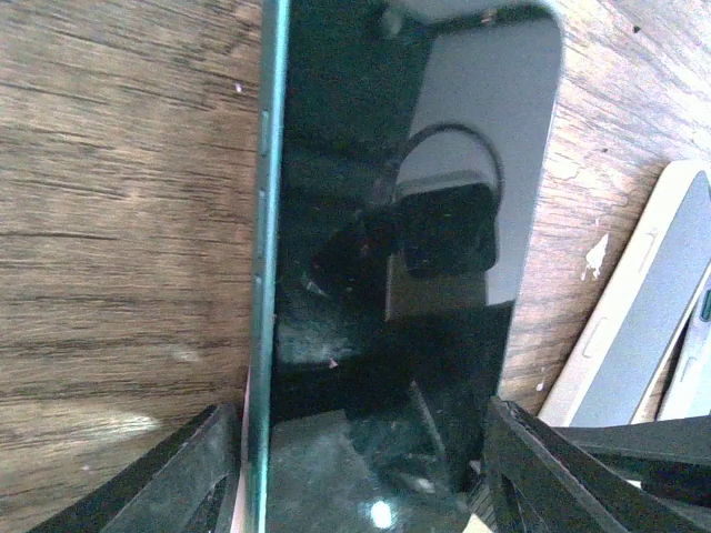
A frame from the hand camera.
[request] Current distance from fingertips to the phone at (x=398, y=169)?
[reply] 0.056 m
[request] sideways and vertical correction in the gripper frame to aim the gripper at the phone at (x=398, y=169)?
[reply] 0.007 m right, 0.053 m up
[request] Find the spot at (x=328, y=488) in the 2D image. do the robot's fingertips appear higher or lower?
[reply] higher
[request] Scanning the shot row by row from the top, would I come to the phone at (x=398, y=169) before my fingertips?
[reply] yes
